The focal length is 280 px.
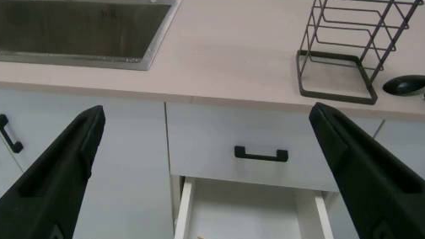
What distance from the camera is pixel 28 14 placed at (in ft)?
2.668

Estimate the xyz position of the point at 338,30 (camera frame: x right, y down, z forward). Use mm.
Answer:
(306, -218, 709)

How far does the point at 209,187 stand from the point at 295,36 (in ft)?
1.446

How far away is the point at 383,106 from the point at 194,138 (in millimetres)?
315

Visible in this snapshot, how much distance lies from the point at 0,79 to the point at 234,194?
1.959ft

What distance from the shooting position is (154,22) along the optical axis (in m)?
0.805

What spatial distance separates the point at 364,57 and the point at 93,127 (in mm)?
614

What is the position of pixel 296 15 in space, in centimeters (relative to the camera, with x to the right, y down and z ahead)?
(21.7, -27.0, 75.1)

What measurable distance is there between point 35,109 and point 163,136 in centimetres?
24.9

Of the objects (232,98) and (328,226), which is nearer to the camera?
(232,98)

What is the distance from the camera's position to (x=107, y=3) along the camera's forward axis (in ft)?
2.588

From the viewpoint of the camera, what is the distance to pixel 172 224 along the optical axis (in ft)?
2.372

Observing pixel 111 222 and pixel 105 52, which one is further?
pixel 105 52

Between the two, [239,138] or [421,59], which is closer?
[239,138]

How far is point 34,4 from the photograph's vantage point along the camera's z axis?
799 mm

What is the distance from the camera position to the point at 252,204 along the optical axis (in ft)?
2.443

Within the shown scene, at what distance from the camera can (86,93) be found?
45.2cm

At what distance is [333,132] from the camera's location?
0.115 m

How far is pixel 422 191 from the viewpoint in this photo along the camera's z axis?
0.270 feet

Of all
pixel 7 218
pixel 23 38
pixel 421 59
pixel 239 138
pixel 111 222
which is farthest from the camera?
pixel 23 38

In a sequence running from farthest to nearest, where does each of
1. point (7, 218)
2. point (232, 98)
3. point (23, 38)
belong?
1. point (23, 38)
2. point (232, 98)
3. point (7, 218)

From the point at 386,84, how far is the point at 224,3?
496 millimetres

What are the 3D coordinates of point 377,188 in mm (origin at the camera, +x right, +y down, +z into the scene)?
(51, 22, 89)
